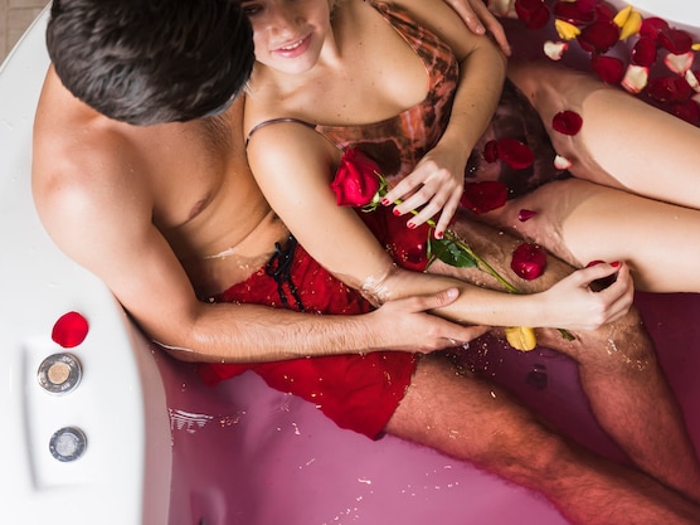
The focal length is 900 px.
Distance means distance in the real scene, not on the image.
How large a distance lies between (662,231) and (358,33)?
59 centimetres

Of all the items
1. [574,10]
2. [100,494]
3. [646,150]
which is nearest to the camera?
[100,494]

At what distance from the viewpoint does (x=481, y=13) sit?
5.51ft

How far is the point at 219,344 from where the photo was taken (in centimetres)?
145

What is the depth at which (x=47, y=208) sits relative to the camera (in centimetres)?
118

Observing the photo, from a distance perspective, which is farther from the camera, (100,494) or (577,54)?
(577,54)

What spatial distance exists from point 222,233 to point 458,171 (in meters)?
0.39

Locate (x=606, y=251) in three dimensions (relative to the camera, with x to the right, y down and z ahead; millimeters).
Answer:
(424, -19, 1503)

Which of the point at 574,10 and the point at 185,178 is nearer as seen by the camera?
the point at 185,178

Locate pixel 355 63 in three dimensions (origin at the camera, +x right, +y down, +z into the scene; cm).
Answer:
(1, -33, 149)

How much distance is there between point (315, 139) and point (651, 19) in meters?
0.80

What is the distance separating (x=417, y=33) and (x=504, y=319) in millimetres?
493

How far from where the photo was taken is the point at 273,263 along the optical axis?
5.08 feet

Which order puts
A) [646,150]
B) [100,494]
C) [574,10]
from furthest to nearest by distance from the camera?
[574,10]
[646,150]
[100,494]

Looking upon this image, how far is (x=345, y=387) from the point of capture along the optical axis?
152 centimetres

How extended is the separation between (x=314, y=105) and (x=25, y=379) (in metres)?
0.61

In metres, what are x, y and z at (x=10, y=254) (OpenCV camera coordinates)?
(-0.52, -0.01, 1.39)

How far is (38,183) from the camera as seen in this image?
3.91 ft

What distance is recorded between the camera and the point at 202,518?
1.51 metres

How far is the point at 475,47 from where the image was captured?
162cm

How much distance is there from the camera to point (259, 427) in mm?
1597

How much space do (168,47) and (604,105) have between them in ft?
2.86

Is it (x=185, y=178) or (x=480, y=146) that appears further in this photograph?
(x=480, y=146)
